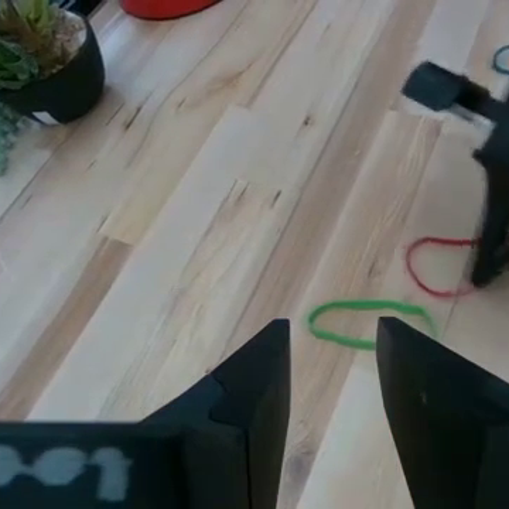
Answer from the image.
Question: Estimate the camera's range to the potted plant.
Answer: The depth is 0.337 m.

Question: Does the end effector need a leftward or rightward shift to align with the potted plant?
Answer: Should be left.

